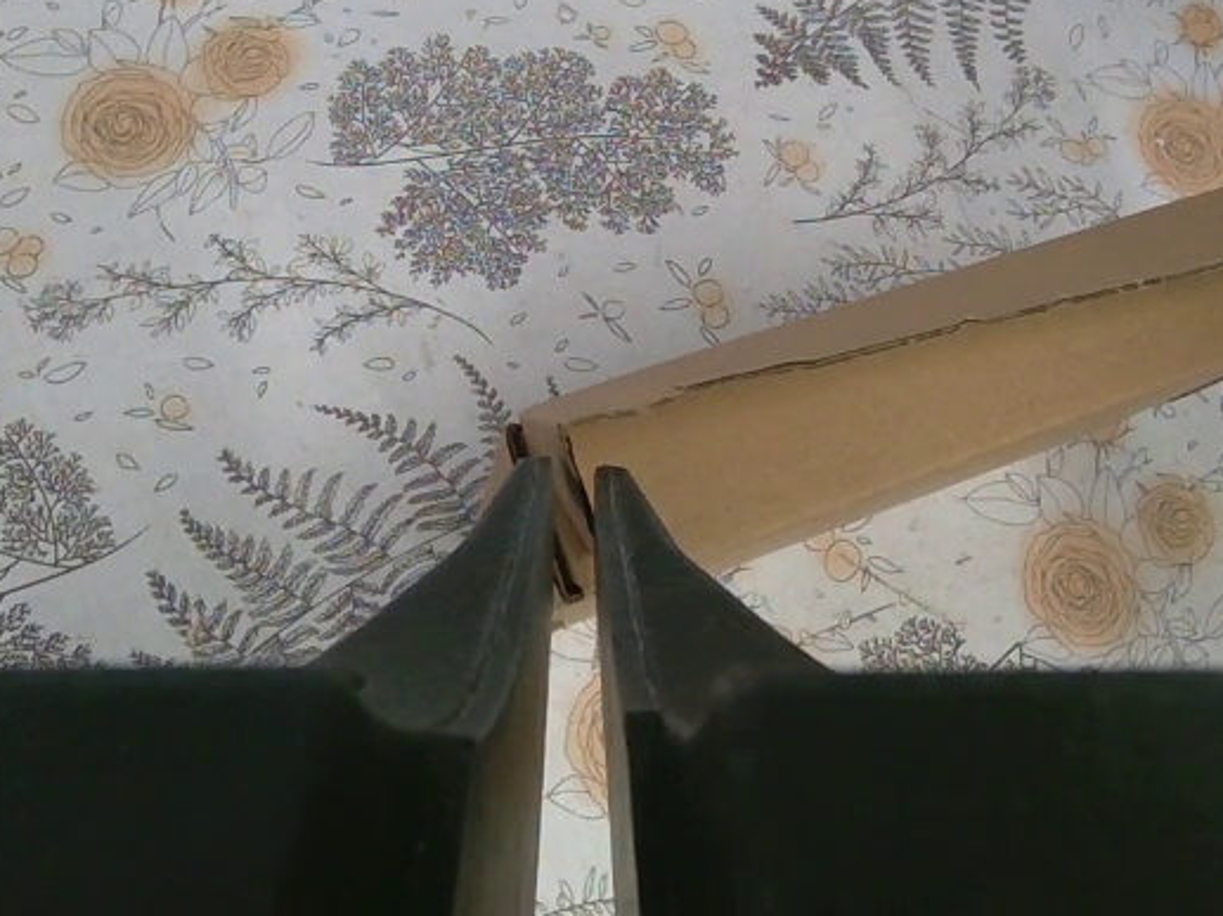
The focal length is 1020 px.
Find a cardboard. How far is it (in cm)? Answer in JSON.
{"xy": [793, 429], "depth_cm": 16.8}
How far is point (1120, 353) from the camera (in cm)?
18.4
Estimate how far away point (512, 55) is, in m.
0.339
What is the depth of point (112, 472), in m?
0.280
